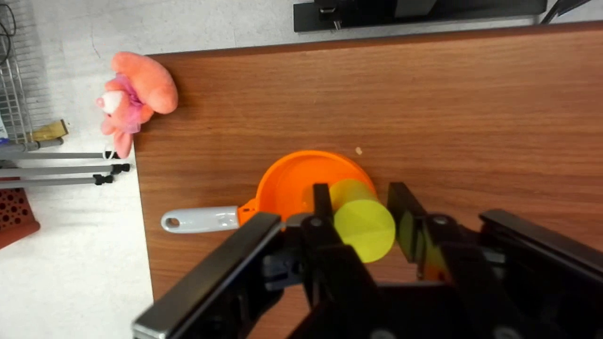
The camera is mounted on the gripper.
In the photo, is the yellow cylinder @ (365, 226) further right or further left than the pink plush toy @ (141, 94)? -> Right
which direction does the handle @ (208, 219) need to be dragged to reach the yellow cylinder @ (365, 226), right or left? -> Right
For reaching the handle @ (208, 219), does the pink plush toy @ (141, 94) go up or down in the picture? -> Down
Seen from the camera, does the pink plush toy @ (141, 94) have to move closer or farther to get over to the yellow cylinder @ (365, 226)? -> Closer
Is the measured width of the handle @ (208, 219) above 2 in? -> Nope
In image coordinates, must the pink plush toy @ (141, 94) move up or down to reach the yellow cylinder @ (365, 226)? -> Down
Is the handle @ (208, 219) supposed to come closer to the camera or go farther from the camera to get to the yellow cylinder @ (365, 226)? -> Closer
